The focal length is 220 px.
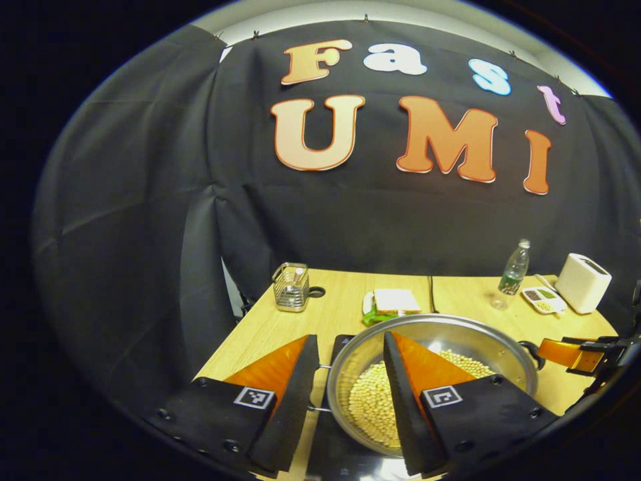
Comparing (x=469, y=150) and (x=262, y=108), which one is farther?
(x=262, y=108)

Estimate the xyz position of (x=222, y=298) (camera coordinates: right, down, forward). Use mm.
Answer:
(-386, 247, 738)

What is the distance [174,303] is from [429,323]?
70.2 centimetres

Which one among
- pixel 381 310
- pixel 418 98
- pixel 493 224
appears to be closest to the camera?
pixel 381 310

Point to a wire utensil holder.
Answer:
(291,287)

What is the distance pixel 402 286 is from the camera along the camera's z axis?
1.931ft

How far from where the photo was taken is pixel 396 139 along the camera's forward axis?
57.0 centimetres

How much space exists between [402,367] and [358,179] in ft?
2.096

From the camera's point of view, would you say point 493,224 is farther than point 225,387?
Yes

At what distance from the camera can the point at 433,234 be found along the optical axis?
0.664 metres

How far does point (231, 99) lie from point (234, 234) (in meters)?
0.619

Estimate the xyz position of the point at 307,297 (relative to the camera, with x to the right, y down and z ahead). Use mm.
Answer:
(-35, 162, 518)

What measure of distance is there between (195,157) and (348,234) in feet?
2.066

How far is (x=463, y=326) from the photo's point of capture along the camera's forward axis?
23.7 centimetres

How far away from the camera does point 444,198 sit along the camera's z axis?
609 millimetres

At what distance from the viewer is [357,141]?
1.971ft

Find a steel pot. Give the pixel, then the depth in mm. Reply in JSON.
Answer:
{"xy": [487, 335], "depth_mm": 211}

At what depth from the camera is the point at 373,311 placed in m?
0.441

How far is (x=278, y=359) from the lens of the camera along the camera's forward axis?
0.107m
